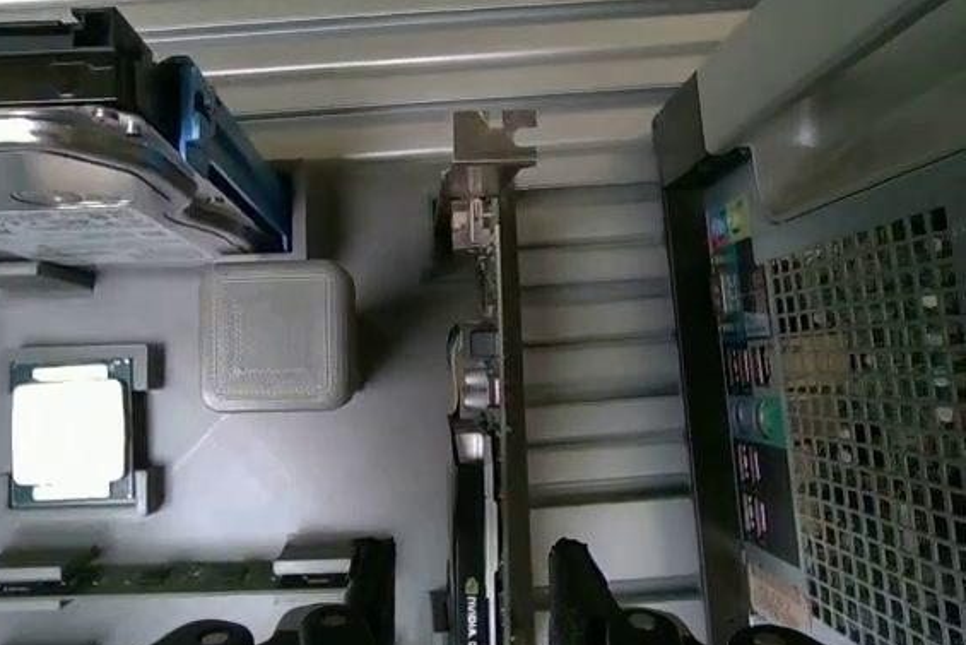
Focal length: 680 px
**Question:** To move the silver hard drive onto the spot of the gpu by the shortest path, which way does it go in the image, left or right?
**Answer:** right

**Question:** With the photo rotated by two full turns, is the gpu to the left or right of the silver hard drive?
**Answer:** right

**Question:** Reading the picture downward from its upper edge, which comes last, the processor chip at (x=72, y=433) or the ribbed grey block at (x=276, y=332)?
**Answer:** the processor chip

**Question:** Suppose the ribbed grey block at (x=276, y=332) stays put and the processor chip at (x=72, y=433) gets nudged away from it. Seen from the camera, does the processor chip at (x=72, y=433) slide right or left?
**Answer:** left

